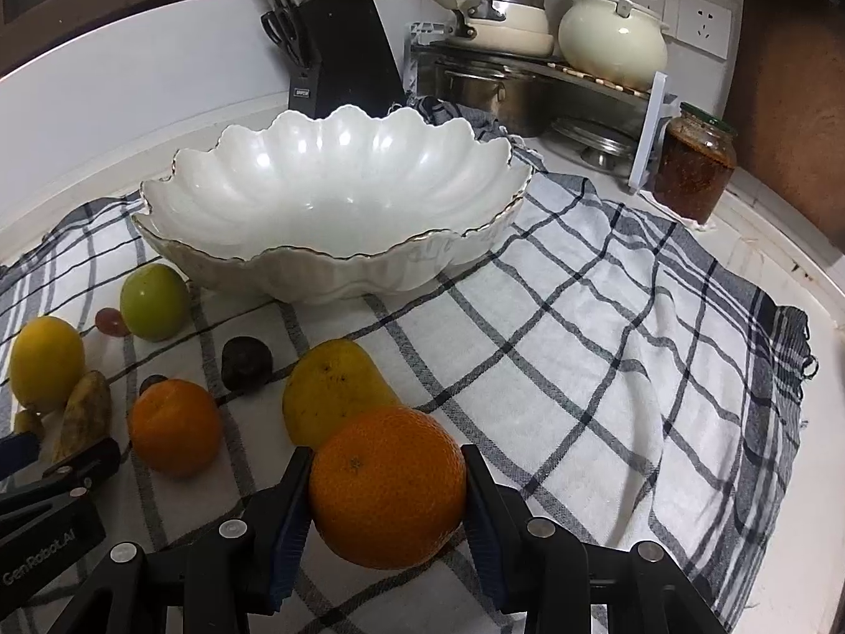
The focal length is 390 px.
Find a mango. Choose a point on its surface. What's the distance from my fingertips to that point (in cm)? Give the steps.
Where the fingertips would meet: pixel (388, 460), depth ≈ 12.9 cm
Mango: pixel (332, 395), depth ≈ 15.1 cm
Forward = object depth − fingertip depth = 15.1 − 12.9 = 2.2 cm
Right of the fingertips ≈ -2.2 cm
Down from the fingertips ≈ -2.0 cm
Straight-line distance = √(forward² + right² + down²) = √(2.2² + (-2.2)² + (-2.0)²) = 3.7 cm
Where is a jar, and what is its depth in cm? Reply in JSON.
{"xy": [690, 169], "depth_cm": 30.6}
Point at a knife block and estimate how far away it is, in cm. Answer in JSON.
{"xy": [349, 44], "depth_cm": 37.4}
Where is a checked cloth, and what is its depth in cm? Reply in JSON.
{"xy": [597, 362], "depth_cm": 20.6}
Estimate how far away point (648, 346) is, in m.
0.210
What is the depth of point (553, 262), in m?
0.271
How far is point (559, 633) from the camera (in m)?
0.044
